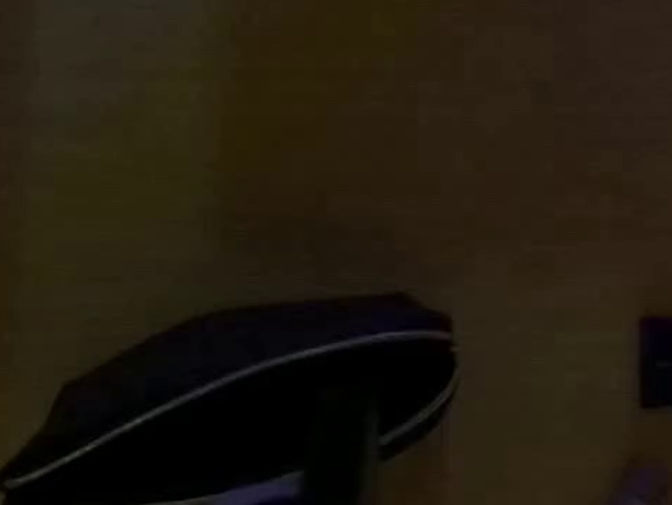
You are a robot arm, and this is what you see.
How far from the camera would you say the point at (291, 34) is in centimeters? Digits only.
49.3
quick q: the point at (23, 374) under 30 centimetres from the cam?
No
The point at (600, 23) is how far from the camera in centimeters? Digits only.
48.3
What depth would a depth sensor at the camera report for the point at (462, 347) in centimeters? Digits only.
50.4
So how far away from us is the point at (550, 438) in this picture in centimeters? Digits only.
50.6
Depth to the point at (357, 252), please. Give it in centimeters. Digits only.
50.3
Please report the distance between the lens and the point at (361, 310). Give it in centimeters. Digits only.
44.4
